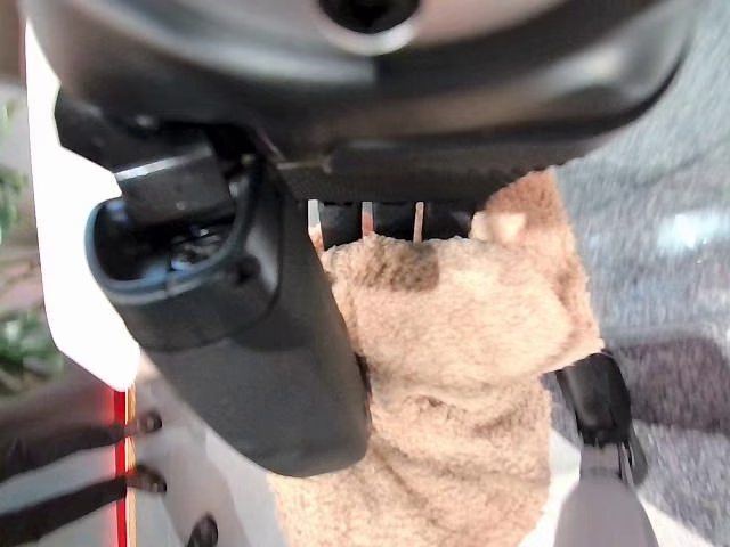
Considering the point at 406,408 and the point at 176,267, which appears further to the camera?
the point at 406,408

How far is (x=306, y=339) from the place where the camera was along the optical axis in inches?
3.33

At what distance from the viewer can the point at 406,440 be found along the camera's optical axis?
0.098m

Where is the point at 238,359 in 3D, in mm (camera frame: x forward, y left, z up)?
(76, 28, -17)

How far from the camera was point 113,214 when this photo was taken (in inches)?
2.73

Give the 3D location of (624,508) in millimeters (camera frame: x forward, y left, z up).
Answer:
(295, -226, -196)

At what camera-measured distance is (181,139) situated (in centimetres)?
6.2

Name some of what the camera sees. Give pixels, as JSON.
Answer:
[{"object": "cloth", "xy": [457, 375]}]

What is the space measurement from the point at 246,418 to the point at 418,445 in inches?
1.88

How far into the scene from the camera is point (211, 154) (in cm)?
6.3

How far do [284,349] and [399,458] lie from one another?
0.160 ft

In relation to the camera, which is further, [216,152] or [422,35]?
[216,152]

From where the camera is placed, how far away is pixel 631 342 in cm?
45.4

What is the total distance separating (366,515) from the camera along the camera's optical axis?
0.326ft

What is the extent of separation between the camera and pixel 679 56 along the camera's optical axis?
0.049 meters

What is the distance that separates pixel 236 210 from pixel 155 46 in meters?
0.028

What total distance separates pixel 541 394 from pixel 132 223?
11.3 cm

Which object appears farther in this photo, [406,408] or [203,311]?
[406,408]
